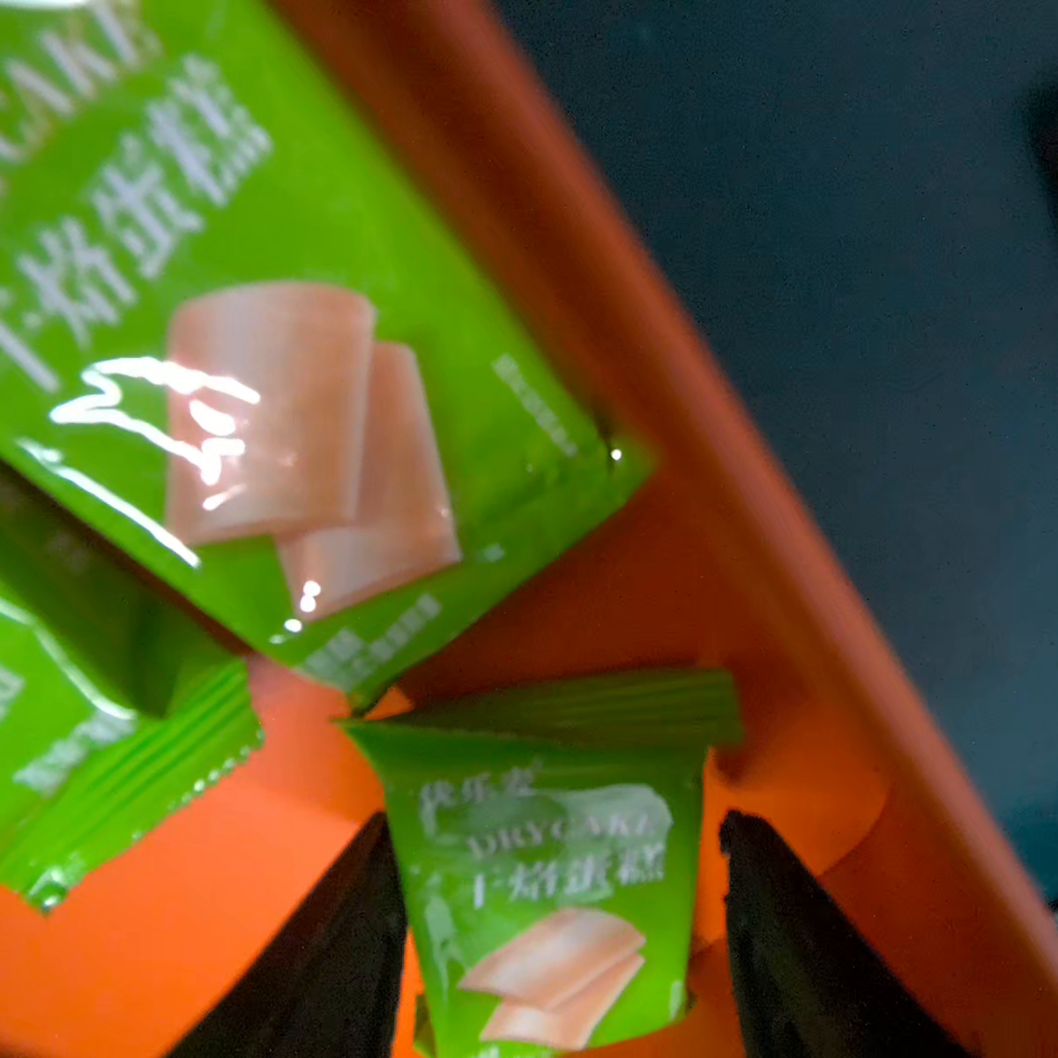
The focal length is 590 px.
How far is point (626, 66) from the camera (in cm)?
6.2
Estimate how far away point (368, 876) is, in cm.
8.0
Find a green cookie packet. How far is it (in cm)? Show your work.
Location: (85, 207)
Edge pixels: (20, 472), (317, 64)
Span in the image = √((317 − 20)² + (472 − 64)²) = 505 px
True span ≈ 4.2 cm
Distance = focal length × true span ÷ span in the image = 590 × 4.2 ÷ 505 = 4.9 cm
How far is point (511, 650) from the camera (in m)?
0.082
